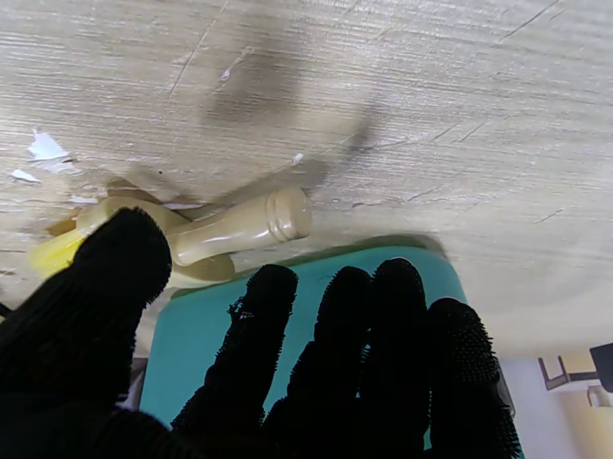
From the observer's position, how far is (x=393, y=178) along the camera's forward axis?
15.9cm

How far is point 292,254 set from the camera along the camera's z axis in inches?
8.49

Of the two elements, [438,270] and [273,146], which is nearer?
[273,146]

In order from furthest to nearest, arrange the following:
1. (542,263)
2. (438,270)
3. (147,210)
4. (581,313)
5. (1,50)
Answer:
(581,313) → (542,263) → (438,270) → (147,210) → (1,50)

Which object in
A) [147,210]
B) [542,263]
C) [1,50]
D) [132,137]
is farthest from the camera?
[542,263]

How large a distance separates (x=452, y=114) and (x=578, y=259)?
193mm

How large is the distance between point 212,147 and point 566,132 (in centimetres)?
13.5

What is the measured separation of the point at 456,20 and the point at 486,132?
0.051 meters

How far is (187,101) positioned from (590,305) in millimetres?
411

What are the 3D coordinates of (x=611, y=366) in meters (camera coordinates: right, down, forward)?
(0.465, 0.211, 0.555)

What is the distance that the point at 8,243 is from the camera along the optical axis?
0.612 feet

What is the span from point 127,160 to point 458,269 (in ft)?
0.730

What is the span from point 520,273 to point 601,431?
1.614 feet

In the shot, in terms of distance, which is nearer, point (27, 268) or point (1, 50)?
point (1, 50)

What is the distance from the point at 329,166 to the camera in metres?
0.148

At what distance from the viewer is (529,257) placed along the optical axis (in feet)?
0.804

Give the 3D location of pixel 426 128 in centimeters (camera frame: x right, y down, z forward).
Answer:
(4.4, -3.7, 13.4)

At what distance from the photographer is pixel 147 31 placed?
0.305 ft

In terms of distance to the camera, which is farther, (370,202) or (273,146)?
(370,202)

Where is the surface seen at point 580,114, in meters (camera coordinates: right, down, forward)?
(0.097, -0.041, 0.133)

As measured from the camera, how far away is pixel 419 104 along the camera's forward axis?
0.123m

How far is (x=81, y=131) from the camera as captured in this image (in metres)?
0.121

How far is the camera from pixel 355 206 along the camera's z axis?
176mm
